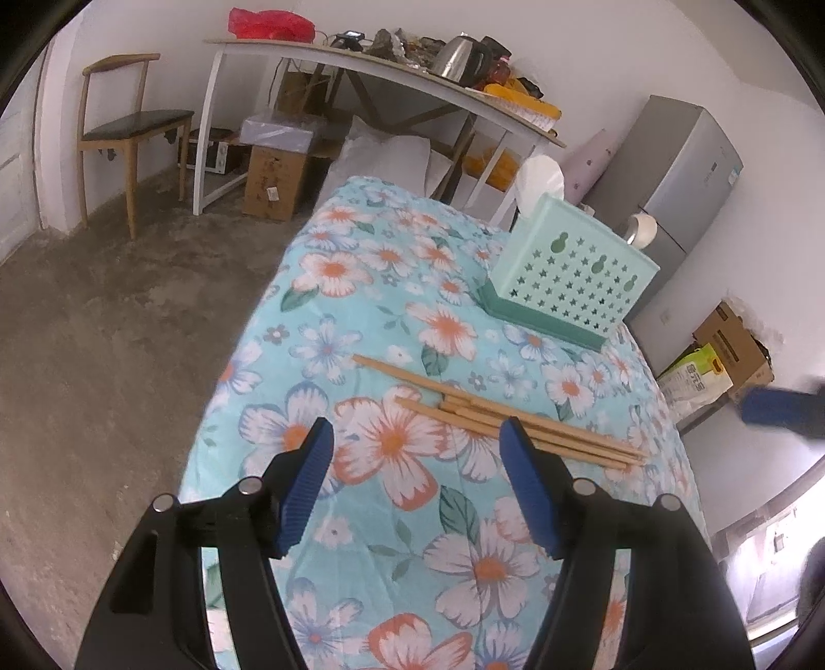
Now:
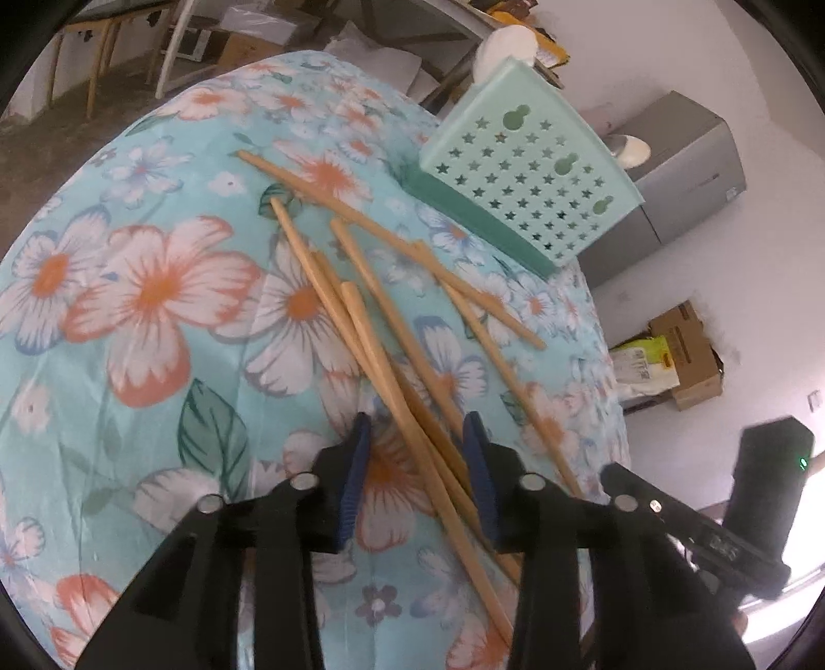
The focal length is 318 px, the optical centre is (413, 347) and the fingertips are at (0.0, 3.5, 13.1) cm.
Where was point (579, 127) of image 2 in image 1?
[604, 233]
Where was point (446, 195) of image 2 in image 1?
[520, 311]
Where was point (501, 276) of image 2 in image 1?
[571, 364]
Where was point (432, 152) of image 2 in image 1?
[505, 282]
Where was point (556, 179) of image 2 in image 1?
[593, 278]
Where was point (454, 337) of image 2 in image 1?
[554, 422]
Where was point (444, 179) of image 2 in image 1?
[516, 300]
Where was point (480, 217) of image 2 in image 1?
[546, 321]
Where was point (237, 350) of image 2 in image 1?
[454, 464]
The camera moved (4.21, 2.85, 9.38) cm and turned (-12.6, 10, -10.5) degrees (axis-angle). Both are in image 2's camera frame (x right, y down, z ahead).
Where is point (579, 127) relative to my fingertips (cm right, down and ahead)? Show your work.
Match in image 1: (604, 233)
Lens distortion: too large to triangulate
Depth by eye ≈ 17.2 cm
Right of the camera ≈ 12.6 cm
Down from the camera ≈ -16.7 cm
From the fingertips = (right, down, depth) - fingertips = (12.6, -16.7, 17.2) - (0.0, 3.5, 13.1) = (12.6, -20.2, 4.1) cm
Between the fingers? no
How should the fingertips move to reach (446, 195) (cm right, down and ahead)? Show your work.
Match in image 1: (520, 311)
Lens distortion: too large to triangulate
Depth by eye ≈ 23.5 cm
Right of the camera ≈ 2.7 cm
Down from the camera ≈ -12.3 cm
From the fingertips = (right, down, depth) - fingertips = (2.7, -12.3, 23.5) - (0.0, 3.5, 13.1) = (2.7, -15.8, 10.4) cm
Between the fingers? no
